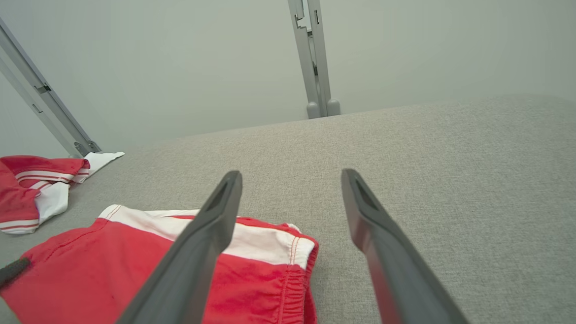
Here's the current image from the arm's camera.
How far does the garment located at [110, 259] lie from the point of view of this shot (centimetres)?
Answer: That's 27.1 cm.
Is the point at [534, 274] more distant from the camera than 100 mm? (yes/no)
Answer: Yes.
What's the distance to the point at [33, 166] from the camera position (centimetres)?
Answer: Around 42.7 cm.
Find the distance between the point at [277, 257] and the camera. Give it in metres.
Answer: Estimated at 0.214 m.
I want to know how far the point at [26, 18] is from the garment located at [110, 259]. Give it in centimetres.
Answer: ~101.1 cm
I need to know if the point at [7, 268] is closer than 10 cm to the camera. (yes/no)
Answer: No.
